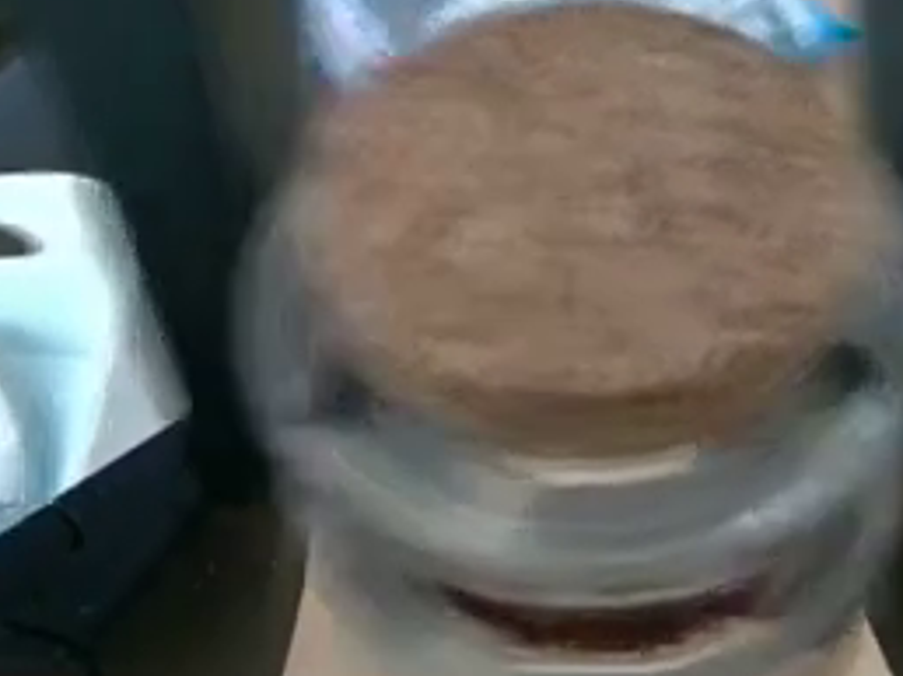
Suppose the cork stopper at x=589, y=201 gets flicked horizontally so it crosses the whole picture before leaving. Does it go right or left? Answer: left
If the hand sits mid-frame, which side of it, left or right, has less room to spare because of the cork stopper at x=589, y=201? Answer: right
